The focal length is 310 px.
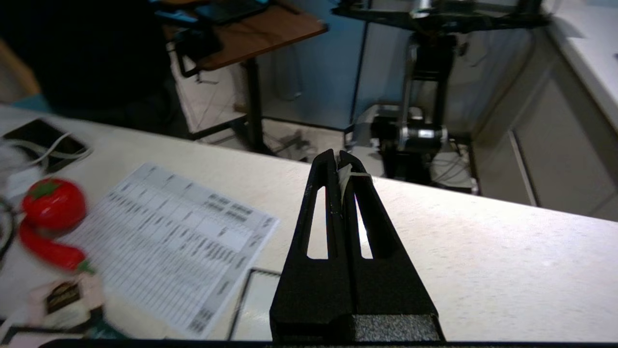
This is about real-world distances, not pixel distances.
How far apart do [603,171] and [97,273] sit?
3.712ft

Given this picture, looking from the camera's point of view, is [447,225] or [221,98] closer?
[447,225]

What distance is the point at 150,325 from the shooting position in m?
0.40

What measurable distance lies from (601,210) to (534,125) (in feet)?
1.54

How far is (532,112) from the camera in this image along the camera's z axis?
46.65 inches

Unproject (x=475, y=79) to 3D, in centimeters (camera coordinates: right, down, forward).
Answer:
(79.2, -47.1, 150.1)

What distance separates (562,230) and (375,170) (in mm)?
894

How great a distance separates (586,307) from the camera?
0.44 metres

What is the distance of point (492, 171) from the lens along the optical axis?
1434 mm

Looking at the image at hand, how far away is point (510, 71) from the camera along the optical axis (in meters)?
1.41

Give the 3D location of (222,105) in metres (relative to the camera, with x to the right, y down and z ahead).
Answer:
(-0.571, -0.469, 2.021)

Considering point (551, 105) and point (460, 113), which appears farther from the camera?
point (460, 113)

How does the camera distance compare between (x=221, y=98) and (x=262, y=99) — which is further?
(x=221, y=98)

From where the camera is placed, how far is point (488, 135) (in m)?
1.55

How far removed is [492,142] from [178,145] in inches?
56.55

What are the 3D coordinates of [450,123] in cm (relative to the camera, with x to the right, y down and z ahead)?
(77.2, -29.9, 172.8)

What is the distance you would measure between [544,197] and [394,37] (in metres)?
0.88

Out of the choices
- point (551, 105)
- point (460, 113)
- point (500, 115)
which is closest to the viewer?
point (551, 105)

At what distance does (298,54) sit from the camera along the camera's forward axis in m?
1.54

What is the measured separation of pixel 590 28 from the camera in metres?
1.06

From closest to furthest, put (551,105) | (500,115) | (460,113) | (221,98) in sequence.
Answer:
1. (551,105)
2. (500,115)
3. (460,113)
4. (221,98)

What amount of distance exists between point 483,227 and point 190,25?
91.3 cm

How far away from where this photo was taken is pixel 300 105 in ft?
5.86
